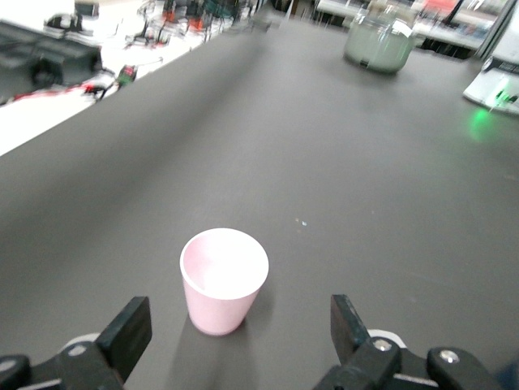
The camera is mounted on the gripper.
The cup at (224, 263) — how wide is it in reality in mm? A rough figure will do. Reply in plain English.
The true width of the cup at (224, 263) is 71 mm.
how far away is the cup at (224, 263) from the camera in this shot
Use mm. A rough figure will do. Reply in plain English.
From where the picture was taken, the cup at (224, 263) is about 313 mm away.
